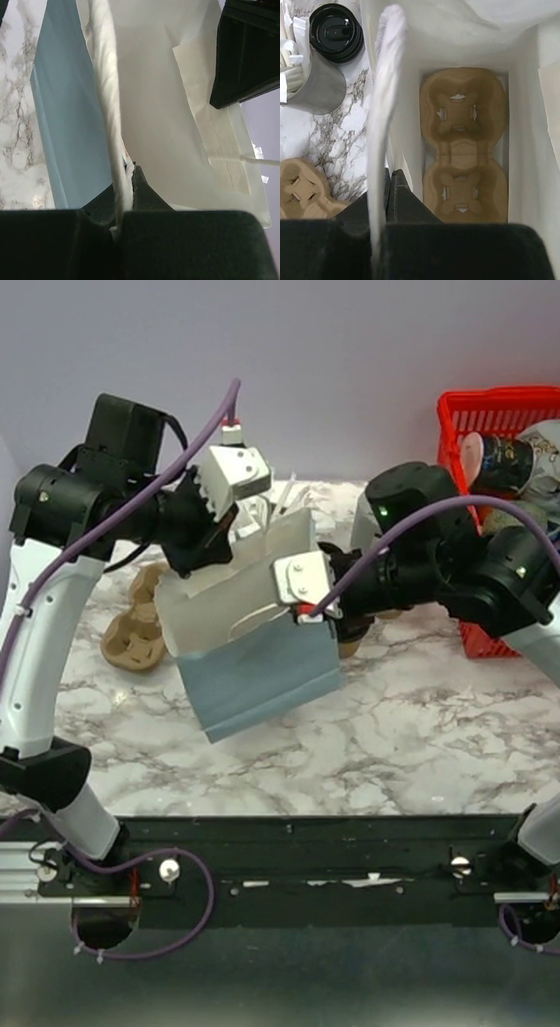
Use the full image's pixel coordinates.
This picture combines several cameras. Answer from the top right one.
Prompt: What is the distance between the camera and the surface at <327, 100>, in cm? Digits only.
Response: 45.5

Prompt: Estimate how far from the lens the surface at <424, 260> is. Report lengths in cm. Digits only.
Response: 3.1

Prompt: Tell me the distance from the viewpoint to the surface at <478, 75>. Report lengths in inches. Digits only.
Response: 10.8

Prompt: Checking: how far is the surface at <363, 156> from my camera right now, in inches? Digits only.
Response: 19.8

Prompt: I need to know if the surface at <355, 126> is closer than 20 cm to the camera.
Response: no

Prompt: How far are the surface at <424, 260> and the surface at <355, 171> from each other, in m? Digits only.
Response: 0.491

